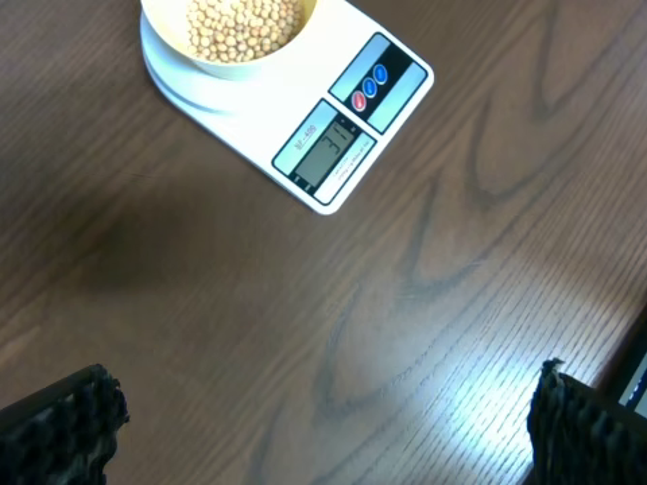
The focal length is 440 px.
From the viewpoint of this shot, is the point at <90, 406> under 6 cm away?
Options: Yes | No
No
How far is the point at <278, 387> from the point at <90, 406>?
Options: 25.9 cm | 3.3 cm | 6.5 cm | 13.0 cm
25.9 cm
What distance separates the point at <235, 257> from the camera?
Options: 55.5 cm | 34.7 cm
34.7 cm
What depth does the camera see the point at <50, 144> at?
Options: 59.7 cm | 35.6 cm
35.6 cm
